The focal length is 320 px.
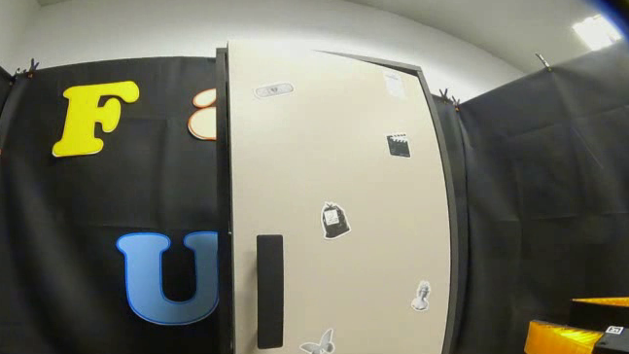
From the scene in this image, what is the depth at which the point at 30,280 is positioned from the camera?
0.57 meters

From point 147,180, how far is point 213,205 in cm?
22.2

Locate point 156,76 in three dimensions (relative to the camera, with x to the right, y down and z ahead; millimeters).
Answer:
(-533, -447, 982)

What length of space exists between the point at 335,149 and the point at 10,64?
1.41m

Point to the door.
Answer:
[339, 256]

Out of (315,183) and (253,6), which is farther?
(253,6)

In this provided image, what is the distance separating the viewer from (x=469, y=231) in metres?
1.29

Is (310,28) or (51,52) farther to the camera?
(310,28)

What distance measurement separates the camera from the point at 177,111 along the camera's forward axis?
0.96m

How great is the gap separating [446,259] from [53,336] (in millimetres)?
1039

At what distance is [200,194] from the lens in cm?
86.3

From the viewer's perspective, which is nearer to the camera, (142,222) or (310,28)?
(142,222)

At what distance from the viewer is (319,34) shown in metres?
1.35

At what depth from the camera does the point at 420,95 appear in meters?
0.57

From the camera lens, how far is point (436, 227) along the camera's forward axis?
489 millimetres

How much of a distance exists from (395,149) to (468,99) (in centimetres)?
144.1

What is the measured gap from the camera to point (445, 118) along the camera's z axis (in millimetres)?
1445

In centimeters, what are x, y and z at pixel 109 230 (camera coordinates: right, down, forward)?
(-57.4, 15.2, 72.7)
